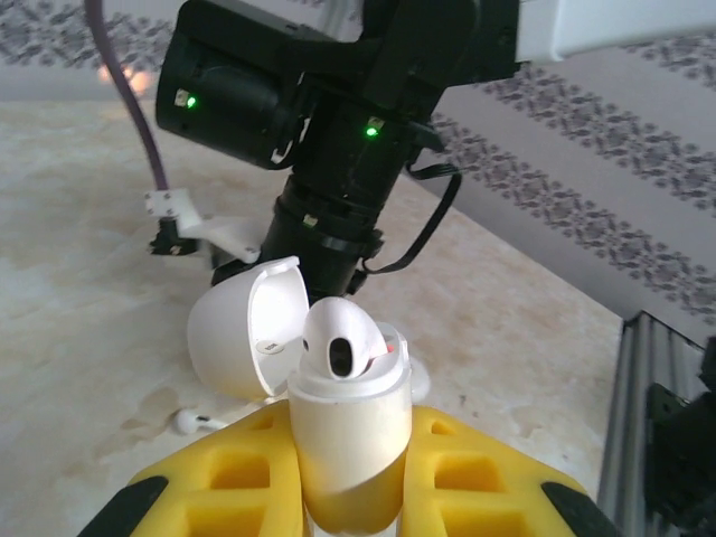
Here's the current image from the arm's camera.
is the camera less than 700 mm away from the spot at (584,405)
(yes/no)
yes
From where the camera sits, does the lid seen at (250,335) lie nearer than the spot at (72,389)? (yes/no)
yes
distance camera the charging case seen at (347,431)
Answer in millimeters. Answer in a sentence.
The charging case seen at (347,431) is at a depth of 67 mm.
